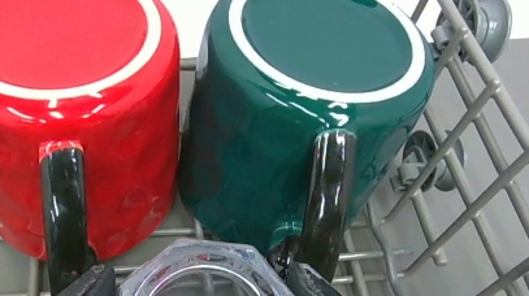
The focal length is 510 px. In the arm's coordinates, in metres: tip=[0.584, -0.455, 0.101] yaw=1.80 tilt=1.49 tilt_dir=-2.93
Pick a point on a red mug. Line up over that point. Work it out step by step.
Red mug: at (55, 108)
Going straight down, the gripper lands at: (201, 277)
Gap right in the picture ≈ -0.047 m
Gap up in the picture ≈ 0.040 m
Picture right, in the arm's axes = (cos(yaw), sin(yaw)) = (cos(1.80), sin(1.80)) = (-0.227, 0.974)
Picture up, in the arm's axes = (-sin(yaw), cos(yaw)) = (-0.974, -0.227)
Move = gap right * picture right + gap up * picture up = -0.047 * (-0.227, 0.974) + 0.040 * (-0.974, -0.227) = (-0.028, -0.055) m
Target = tip + move = (0.584, -0.455) + (-0.028, -0.055) = (0.556, -0.510) m
Length of the move = sqrt((-0.028)^2 + (-0.055)^2) = 0.062 m
Lined up to begin with (within 0.02 m)? 0.062 >= 0.02, so no
